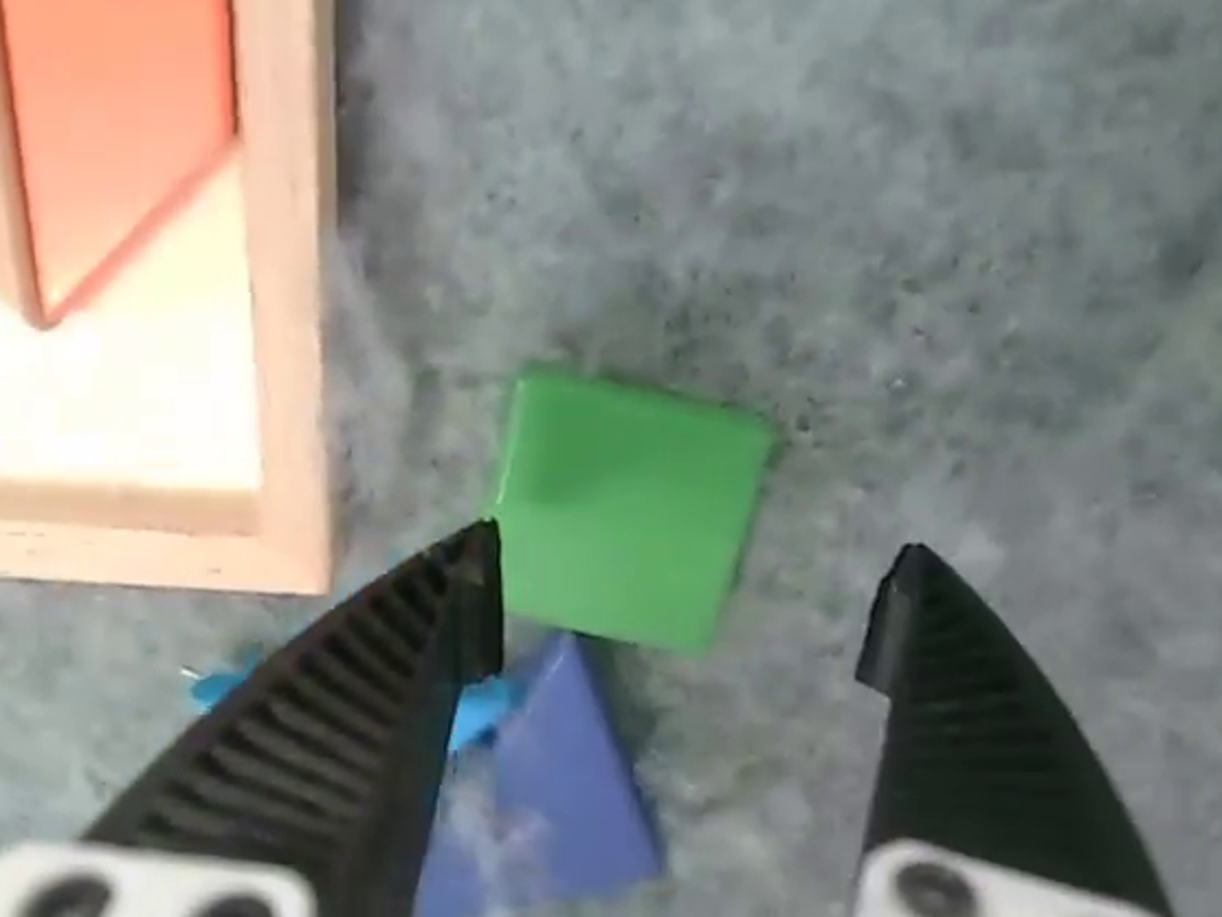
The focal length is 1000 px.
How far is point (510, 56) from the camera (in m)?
0.123
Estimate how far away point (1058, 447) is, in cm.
13.8
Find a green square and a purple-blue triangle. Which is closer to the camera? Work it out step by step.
Green square: pixel (629, 484), depth ≈ 13.4 cm
Purple-blue triangle: pixel (550, 827), depth ≈ 15.9 cm
Compare the depths: 13.4 < 15.9
Answer: green square
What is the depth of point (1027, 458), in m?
0.138
